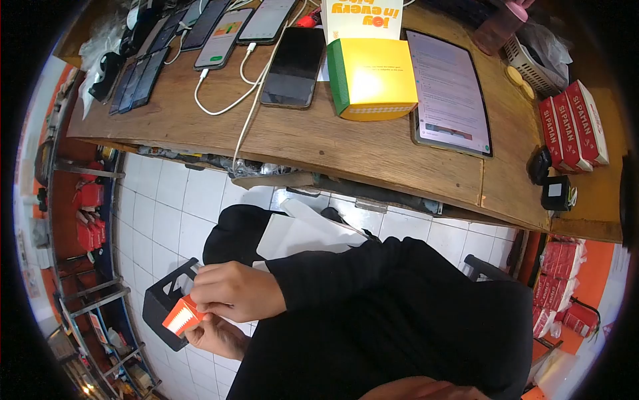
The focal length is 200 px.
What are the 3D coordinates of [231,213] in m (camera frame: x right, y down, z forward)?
(-0.247, 0.032, 0.497)

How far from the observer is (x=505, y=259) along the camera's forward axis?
106.6cm

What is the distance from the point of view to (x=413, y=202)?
0.930 metres

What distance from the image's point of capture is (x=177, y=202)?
1072 mm

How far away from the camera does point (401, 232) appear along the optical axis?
1059 mm

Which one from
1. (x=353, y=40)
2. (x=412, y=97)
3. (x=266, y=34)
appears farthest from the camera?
(x=266, y=34)

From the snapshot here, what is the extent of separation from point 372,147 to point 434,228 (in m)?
1.023

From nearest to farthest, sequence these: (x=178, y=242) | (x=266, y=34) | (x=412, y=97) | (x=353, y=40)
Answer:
1. (x=353, y=40)
2. (x=412, y=97)
3. (x=266, y=34)
4. (x=178, y=242)

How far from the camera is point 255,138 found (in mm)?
270

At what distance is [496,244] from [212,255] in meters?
1.635

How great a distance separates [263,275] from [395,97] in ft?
0.823

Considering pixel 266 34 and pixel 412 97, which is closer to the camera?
pixel 412 97

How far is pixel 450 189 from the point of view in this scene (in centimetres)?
27.2

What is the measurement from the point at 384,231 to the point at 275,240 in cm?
81.6

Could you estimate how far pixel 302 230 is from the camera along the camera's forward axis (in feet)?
1.193

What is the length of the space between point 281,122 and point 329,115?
70 mm

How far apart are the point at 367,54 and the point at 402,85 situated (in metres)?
0.057

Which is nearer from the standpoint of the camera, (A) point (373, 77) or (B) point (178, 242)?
(A) point (373, 77)

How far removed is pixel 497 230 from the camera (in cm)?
107.3

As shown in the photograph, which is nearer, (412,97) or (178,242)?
(412,97)

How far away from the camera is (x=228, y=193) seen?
1057 mm

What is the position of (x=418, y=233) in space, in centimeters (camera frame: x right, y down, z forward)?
(52.3, 18.3, 106.0)

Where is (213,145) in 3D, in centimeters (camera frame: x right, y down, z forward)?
(-17.4, -8.6, 27.2)
